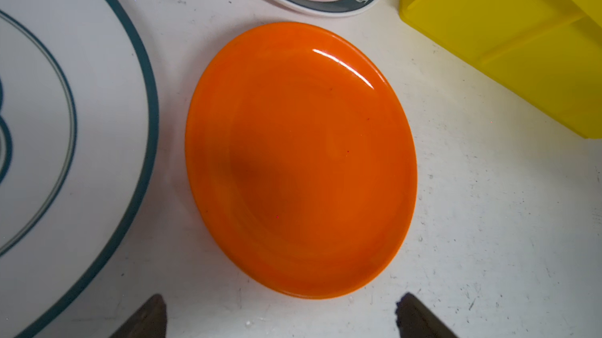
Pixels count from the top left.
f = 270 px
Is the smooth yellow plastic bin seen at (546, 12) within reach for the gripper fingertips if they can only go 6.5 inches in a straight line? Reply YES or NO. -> NO
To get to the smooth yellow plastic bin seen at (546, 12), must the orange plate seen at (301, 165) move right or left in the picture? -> right
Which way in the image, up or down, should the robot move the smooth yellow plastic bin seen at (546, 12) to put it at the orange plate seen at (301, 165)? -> down
